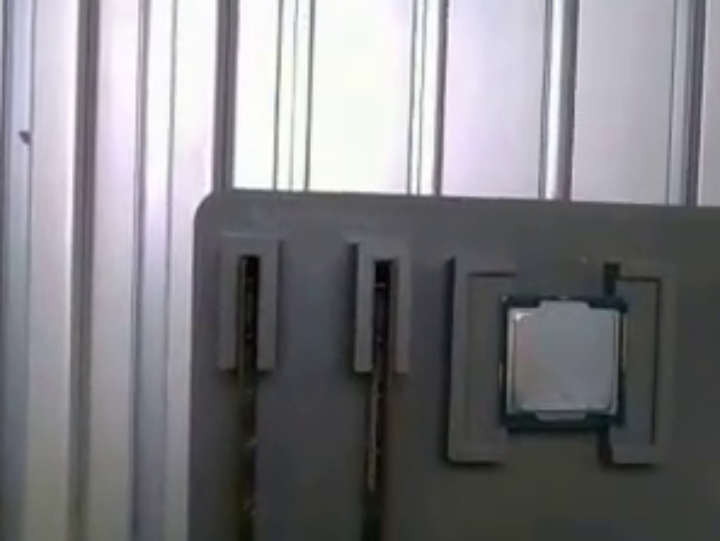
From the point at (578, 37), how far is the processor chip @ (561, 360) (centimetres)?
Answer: They're about 9.7 cm apart.
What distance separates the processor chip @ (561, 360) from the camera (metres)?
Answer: Its depth is about 0.268 m.
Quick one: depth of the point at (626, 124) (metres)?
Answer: It's 0.291 m away.
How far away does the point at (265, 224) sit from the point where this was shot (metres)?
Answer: It's about 0.271 m away.
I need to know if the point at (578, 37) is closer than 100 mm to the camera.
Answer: No
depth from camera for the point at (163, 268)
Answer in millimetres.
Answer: 278 mm.
